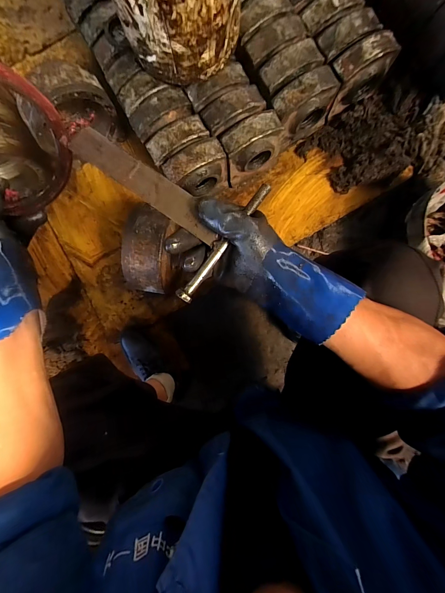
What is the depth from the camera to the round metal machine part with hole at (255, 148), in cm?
78.1
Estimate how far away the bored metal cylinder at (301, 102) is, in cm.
76.4
